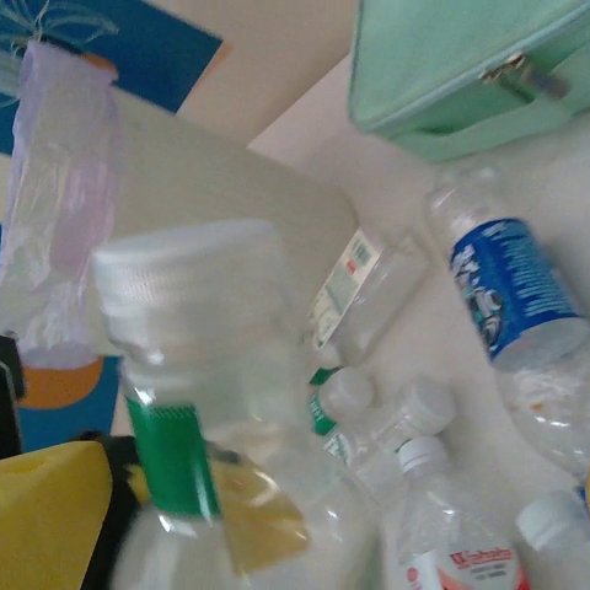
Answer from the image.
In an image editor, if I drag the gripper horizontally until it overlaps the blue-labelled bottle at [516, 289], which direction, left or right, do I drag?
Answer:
Right
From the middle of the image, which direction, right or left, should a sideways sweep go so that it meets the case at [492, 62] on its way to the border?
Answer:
Right
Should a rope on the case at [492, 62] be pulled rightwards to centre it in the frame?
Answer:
No
